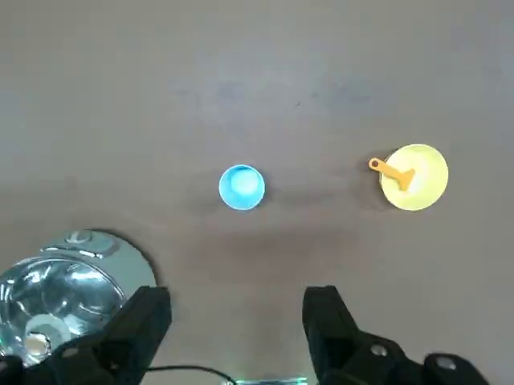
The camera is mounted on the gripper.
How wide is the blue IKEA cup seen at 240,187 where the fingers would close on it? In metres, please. roughly 0.082 m
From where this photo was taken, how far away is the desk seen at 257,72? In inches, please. 22.1 in or so.
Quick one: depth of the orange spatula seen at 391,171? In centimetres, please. It's 55.6 cm away.
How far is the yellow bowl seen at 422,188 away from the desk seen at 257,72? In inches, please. The distance is about 14.9 in.
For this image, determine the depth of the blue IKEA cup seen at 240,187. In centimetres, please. Its depth is about 59.1 cm.
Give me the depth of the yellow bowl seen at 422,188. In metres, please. 0.588 m or so.
